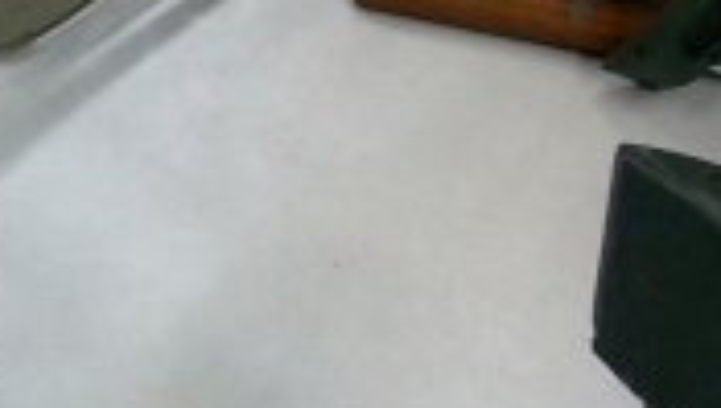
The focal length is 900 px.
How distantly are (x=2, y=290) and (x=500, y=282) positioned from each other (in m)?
0.11

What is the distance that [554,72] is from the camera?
0.26 m

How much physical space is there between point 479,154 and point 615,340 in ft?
0.42

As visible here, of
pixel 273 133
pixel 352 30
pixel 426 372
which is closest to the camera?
pixel 426 372

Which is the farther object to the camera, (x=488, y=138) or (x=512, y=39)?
(x=512, y=39)

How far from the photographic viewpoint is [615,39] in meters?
0.26

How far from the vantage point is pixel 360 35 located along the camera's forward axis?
0.25 meters

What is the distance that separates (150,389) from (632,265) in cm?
10.4

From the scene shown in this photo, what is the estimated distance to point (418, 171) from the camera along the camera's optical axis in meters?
0.22

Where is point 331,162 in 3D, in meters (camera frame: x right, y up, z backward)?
(-0.008, 0.010, -0.219)

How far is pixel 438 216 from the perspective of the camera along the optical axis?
0.22 meters

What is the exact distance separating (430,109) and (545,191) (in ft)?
0.12

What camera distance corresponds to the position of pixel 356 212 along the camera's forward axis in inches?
8.33

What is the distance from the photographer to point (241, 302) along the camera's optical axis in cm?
18.9

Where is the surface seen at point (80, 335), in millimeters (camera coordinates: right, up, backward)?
(-56, -27, -175)

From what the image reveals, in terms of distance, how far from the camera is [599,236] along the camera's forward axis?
0.23 m

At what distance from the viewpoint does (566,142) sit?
24.2 cm

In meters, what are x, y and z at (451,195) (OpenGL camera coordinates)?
(0.021, 0.002, -0.222)

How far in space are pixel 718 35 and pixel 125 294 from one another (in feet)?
0.53

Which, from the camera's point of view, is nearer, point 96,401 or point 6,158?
point 96,401

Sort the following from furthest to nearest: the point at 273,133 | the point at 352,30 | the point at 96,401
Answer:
1. the point at 352,30
2. the point at 273,133
3. the point at 96,401

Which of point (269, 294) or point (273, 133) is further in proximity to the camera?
point (273, 133)
